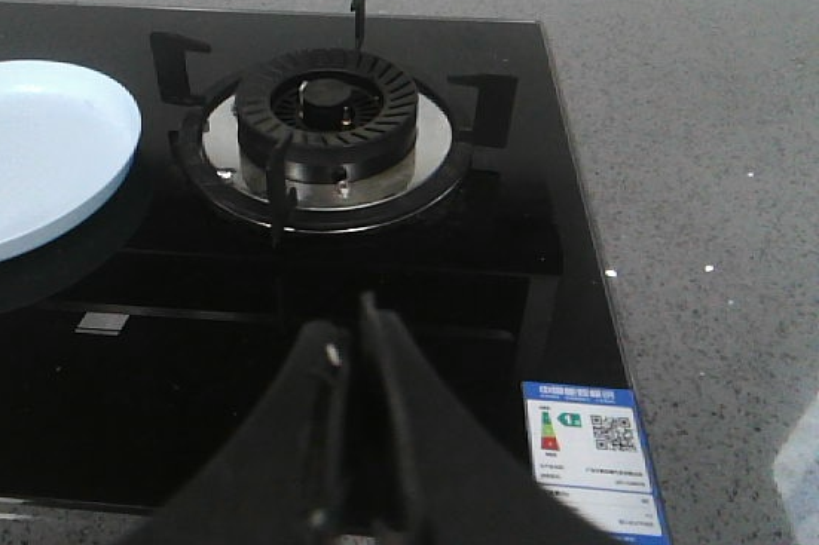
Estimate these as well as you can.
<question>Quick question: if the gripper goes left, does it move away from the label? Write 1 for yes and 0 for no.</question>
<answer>1</answer>
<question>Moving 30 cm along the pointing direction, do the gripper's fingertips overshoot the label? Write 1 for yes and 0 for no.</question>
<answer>1</answer>
